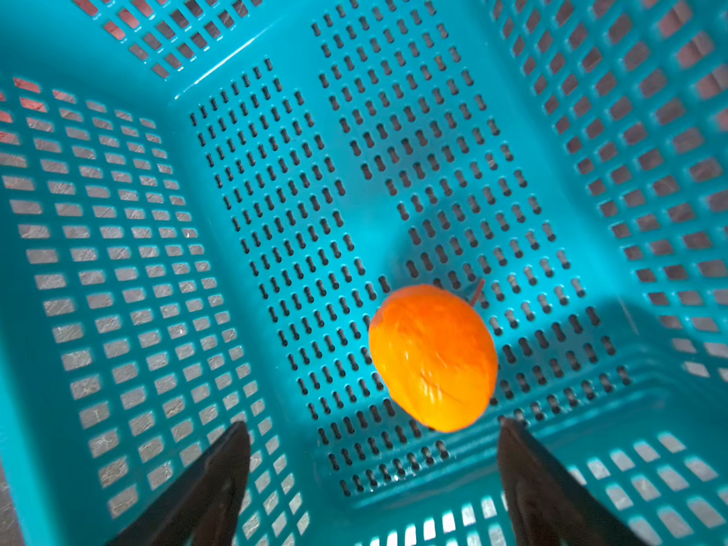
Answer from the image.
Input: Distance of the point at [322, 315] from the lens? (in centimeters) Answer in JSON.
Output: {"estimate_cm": 18.6}
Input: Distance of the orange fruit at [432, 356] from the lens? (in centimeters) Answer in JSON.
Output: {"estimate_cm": 12.1}
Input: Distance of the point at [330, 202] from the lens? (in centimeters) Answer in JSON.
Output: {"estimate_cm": 18.9}
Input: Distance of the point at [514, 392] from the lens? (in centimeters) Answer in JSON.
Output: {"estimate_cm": 16.2}
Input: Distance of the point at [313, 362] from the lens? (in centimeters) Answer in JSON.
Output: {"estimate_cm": 18.8}
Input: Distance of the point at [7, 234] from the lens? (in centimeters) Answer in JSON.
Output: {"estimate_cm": 12.0}
